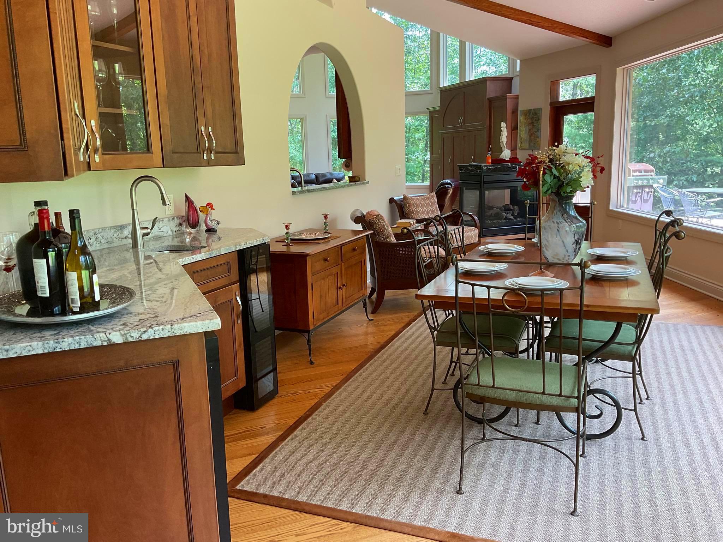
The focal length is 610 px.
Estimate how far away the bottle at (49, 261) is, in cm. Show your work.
Edge pixels: (41, 208), (54, 315)
True span ≈ 30.5 cm
Span in the image = √((54 - 41)² + (315 - 208)²) = 108 px
Depth = focal length × true span / span in the image = 610 × 30.5 / 108 = 172.3 cm
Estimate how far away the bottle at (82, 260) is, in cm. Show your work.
Edge pixels: (74, 209), (86, 312)
True span ≈ 30.5 cm
Span in the image = √((86 - 74)² + (312 - 209)²) = 104 px
Depth = focal length × true span / span in the image = 610 × 30.5 / 104 = 178.9 cm
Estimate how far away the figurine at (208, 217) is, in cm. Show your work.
Edge pixels: (207, 202), (215, 232)
True span ≈ 19.1 cm
Span in the image = √((215 - 207)² + (232 - 202)²) = 31 px
Depth = focal length × true span / span in the image = 610 × 19.1 / 31 = 375.8 cm
